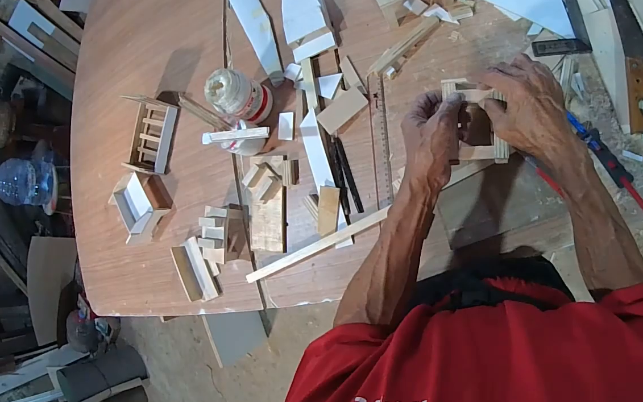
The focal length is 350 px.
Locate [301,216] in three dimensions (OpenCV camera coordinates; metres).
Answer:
(-0.037, 0.028, 0.644)

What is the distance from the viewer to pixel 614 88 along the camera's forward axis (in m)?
0.412

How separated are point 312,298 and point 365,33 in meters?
0.507

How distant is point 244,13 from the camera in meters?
0.713

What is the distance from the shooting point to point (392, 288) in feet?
1.285

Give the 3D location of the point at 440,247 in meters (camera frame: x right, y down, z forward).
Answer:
(0.189, 0.077, 0.537)

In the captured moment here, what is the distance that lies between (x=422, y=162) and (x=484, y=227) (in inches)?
8.29

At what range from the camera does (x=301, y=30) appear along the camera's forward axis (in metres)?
0.613

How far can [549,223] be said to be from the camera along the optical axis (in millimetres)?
469

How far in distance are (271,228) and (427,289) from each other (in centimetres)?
32.0

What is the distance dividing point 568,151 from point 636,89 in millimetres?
278

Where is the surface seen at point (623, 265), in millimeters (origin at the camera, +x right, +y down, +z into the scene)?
(306, 78, 260)

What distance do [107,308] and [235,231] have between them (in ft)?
2.101

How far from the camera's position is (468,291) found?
0.403 m

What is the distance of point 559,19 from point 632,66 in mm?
160

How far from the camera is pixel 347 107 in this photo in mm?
601

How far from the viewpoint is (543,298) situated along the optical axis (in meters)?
0.351

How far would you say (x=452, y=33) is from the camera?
21.19 inches
